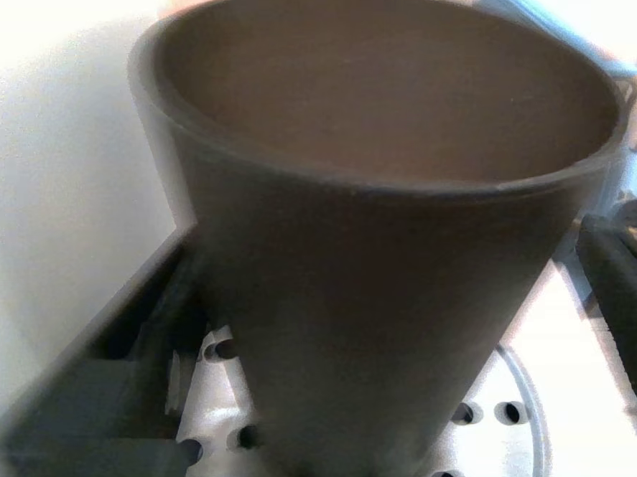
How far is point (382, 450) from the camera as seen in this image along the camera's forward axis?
0.334 feet

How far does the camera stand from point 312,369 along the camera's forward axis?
79 mm

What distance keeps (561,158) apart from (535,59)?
23 mm

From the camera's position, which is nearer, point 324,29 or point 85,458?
point 85,458

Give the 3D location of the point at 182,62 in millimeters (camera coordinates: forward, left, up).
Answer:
(84, 24, 31)

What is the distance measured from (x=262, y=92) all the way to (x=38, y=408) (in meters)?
0.073

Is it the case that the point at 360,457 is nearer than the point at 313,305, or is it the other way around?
the point at 313,305

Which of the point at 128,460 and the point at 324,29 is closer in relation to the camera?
the point at 128,460

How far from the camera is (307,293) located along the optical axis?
0.212 ft

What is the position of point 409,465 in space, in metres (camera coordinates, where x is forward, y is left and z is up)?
(0.116, -0.023, -0.058)

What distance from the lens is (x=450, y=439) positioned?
147 mm

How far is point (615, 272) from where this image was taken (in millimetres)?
97

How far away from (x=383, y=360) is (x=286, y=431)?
4.0cm

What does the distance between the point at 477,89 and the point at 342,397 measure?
0.074 metres

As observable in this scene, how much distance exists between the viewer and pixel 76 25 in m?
0.087

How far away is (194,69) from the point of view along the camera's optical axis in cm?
8.9

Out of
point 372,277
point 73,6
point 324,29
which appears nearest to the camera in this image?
point 372,277

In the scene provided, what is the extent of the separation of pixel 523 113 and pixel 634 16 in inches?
54.46

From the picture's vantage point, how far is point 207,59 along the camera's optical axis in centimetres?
9.2

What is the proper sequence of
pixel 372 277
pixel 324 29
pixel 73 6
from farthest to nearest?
pixel 324 29 → pixel 73 6 → pixel 372 277

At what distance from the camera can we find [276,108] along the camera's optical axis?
0.361 ft

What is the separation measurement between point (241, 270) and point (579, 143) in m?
0.062

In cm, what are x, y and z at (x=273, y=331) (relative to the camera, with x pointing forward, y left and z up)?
(7.6, 0.7, -1.5)
